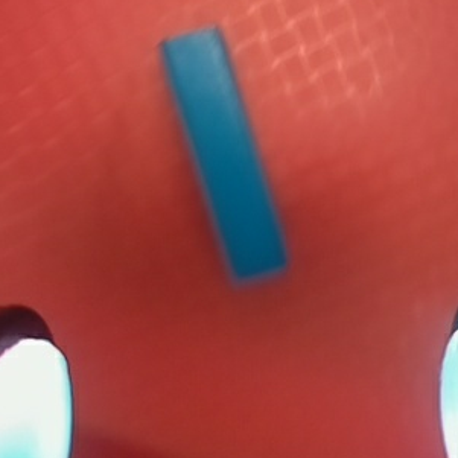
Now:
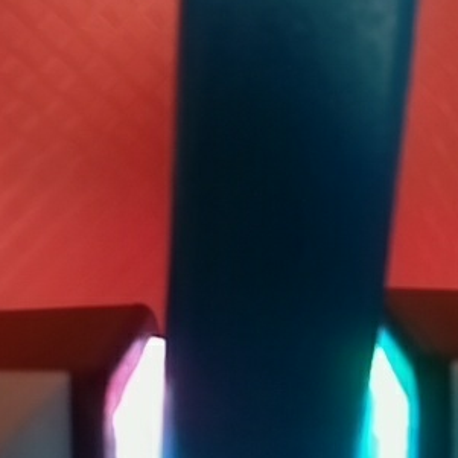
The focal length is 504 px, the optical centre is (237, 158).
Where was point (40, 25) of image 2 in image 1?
[146, 135]
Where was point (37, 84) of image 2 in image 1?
[128, 180]
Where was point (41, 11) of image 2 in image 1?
[151, 125]
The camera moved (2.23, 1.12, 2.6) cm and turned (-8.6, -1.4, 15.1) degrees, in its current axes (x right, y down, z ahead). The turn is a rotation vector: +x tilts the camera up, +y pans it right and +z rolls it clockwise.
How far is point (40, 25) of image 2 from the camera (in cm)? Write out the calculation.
Match in image 1: (146, 135)
Lens distortion: small
Corrected for the turn = (146, 135) rotated by (8.6, 1.4, -15.1) degrees = (144, 83)
Shift in x = 144 - 40 = 104 px
Pixels from centre = 144 - 237 = -93 px
Depth = (focal length * move right - pixels from centre * move ahead) / shift = (504 * 2.23 - (-93) * 2.6) / 104 = (1123.92 - (-241.8)) / 104 = 1365.72 / 104 = 13.1 cm
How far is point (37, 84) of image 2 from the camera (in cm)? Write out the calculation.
Match in image 1: (128, 180)
Lens distortion: small
Corrected for the turn = (128, 180) rotated by (8.6, 1.4, -15.1) degrees = (140, 131)
Shift in x = 140 - 37 = 103 px
Pixels from centre = 140 - 237 = -97 px
Depth = (focal length * move right - pixels from centre * move ahead) / shift = (504 * 2.23 - (-97) * 2.6) / 103 = (1123.92 - (-252.2)) / 103 = 1376.12 / 103 = 13.4 cm
